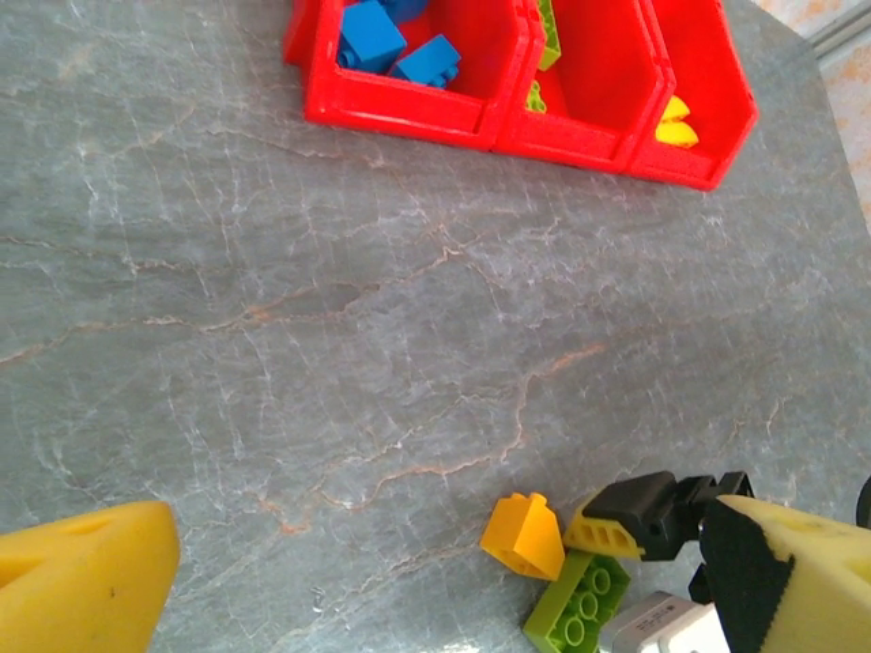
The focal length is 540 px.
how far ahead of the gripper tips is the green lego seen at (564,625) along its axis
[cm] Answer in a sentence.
The fingertips would draw even with the green lego seen at (564,625) after a forward move of 11.1 cm.

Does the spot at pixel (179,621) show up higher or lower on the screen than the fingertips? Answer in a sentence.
In the shot, the spot at pixel (179,621) appears lower than the fingertips.

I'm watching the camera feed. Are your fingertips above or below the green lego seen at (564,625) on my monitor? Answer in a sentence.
The fingertips appear above the green lego seen at (564,625) in the picture.

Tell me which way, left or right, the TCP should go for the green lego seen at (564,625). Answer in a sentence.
Aligning the TCP with the green lego seen at (564,625) requires a shift to the right.

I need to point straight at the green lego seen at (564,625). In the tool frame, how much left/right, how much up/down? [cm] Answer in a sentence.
To line the gripper up with the green lego seen at (564,625) in its own frame, it should move 6.7 cm right and 18.5 cm down.

